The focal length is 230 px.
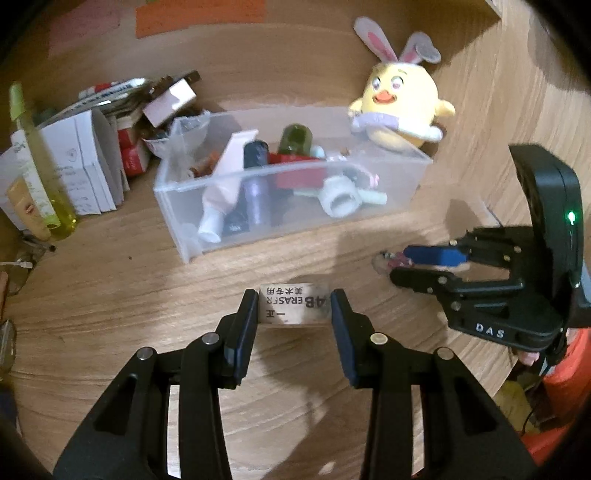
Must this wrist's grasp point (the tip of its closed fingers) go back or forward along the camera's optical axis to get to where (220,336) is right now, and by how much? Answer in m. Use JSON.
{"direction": "back", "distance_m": 0.052}

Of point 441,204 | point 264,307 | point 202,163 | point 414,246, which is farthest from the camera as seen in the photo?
point 441,204

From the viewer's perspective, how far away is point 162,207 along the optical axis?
5.22 inches

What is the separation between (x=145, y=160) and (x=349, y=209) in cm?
28.4

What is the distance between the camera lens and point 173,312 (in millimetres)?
148

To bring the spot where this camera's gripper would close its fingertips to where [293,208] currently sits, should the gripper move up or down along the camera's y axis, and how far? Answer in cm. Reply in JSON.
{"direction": "up", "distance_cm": 5.9}

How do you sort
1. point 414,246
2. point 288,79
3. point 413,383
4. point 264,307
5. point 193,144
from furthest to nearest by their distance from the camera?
point 288,79
point 193,144
point 414,246
point 264,307
point 413,383

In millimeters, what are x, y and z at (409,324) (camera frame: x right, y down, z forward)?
(91, 68, 156)

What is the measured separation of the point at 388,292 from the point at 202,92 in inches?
15.19

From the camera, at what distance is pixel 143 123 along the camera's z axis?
23.6 cm

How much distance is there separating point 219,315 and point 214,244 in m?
0.062

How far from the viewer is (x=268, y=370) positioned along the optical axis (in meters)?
0.129

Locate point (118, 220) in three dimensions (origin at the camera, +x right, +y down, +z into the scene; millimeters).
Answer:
(-207, -22, 207)

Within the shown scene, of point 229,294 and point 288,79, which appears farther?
point 288,79

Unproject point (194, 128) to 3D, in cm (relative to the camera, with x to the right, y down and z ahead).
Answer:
(-12.5, -13.6, 23.7)

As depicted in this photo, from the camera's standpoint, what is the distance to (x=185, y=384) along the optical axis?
51mm

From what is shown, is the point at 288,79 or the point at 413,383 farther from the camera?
the point at 288,79

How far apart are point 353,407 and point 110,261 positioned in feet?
0.795

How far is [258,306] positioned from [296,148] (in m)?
0.199

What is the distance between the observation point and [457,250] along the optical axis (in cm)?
15.3

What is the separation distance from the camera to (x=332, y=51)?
1.018ft

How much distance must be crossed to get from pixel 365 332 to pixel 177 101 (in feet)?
1.070

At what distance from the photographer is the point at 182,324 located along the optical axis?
0.143m

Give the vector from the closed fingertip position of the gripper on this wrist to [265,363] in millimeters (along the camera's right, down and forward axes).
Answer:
(-19, 47, 1)

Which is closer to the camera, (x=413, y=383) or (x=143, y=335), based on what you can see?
(x=413, y=383)

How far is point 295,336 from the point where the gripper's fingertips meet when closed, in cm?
3.7

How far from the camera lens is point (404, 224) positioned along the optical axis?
0.781ft
